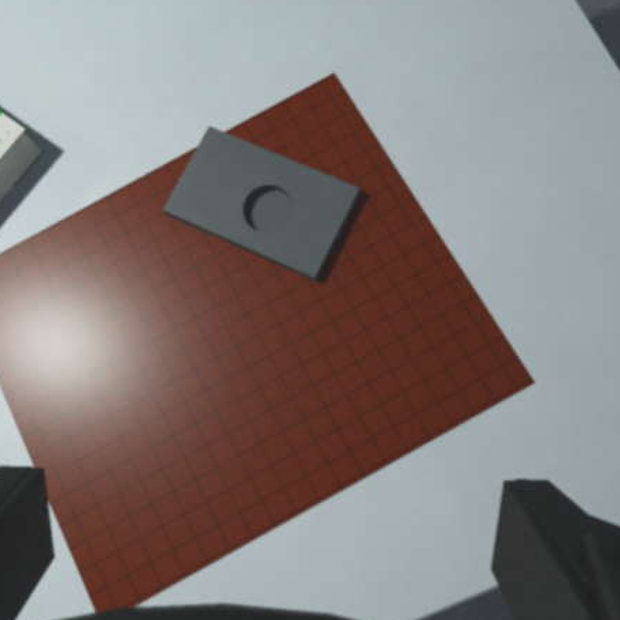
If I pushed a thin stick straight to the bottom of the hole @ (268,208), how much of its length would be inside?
0.3 inches
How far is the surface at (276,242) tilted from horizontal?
0°
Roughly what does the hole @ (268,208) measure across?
1.2 inches
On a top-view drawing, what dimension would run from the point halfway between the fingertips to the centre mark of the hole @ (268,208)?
6.3 inches
